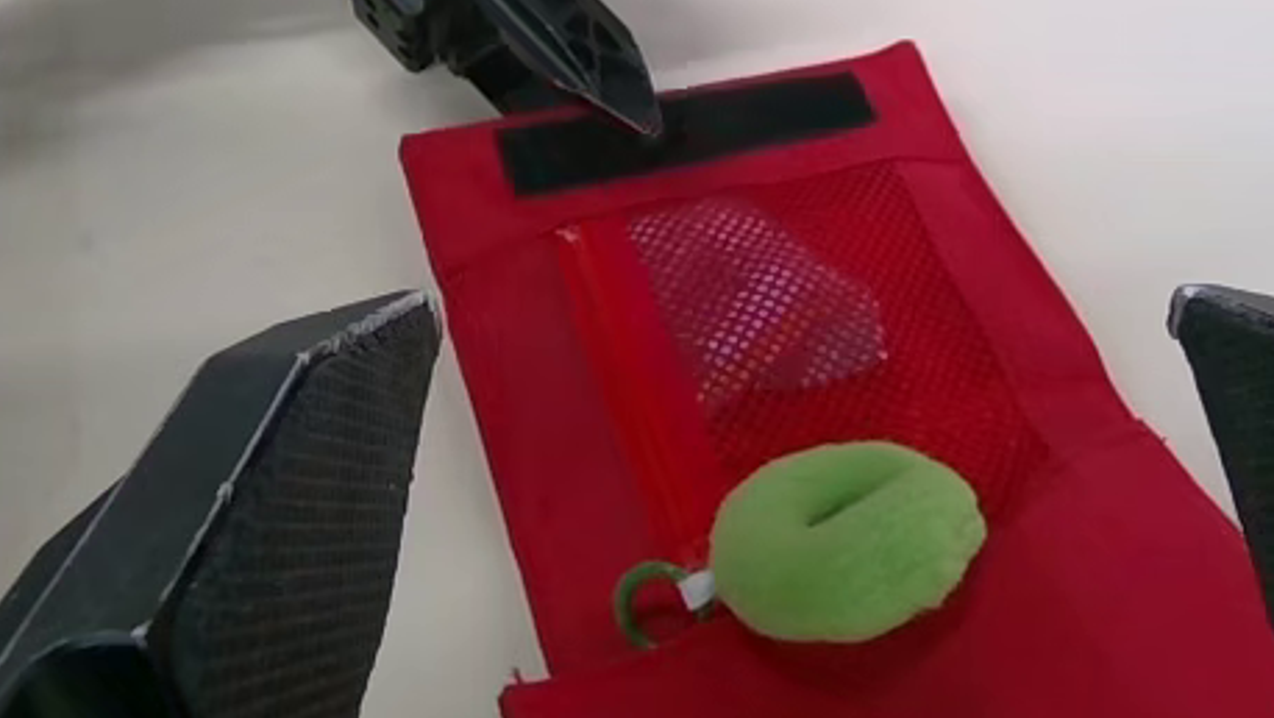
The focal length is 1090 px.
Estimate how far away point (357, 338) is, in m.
0.084
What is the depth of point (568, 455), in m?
0.287
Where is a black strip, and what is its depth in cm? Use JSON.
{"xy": [549, 157], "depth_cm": 34.5}
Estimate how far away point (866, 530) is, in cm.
23.6
